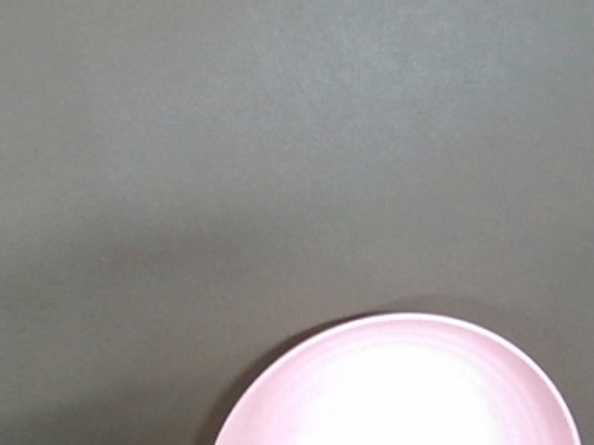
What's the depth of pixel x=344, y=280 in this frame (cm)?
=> 35.9 centimeters
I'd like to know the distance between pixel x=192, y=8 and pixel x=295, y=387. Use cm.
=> 18.9 centimeters
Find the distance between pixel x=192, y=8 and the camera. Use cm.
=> 34.4 centimeters
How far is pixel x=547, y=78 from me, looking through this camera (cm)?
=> 35.7 centimeters
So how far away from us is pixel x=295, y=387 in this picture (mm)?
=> 350 millimeters
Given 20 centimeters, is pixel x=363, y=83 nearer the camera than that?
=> nope
